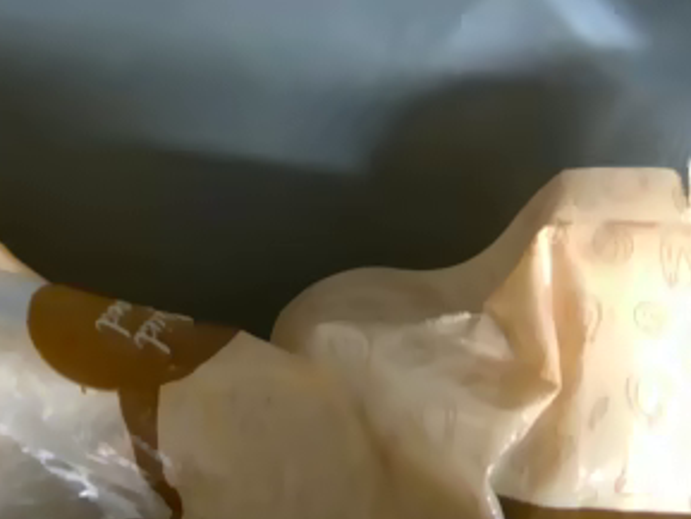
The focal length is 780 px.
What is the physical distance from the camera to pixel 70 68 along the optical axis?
5.34 inches

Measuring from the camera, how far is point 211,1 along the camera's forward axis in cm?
13.8

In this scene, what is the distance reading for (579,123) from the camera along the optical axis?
0.495 feet

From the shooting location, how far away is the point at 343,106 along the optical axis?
0.143 m

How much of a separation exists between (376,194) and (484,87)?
0.092 feet

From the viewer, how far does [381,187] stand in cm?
14.7

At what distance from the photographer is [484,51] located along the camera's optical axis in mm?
146

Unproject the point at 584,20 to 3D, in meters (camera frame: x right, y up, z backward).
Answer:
(0.044, 0.044, -0.147)

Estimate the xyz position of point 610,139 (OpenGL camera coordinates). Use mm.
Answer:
(51, 23, -152)

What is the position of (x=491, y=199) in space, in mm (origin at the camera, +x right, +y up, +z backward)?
(28, 11, -150)

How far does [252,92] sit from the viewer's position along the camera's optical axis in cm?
14.1

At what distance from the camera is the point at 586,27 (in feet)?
0.483

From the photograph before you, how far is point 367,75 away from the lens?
5.66 inches

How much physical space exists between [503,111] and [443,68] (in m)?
0.014
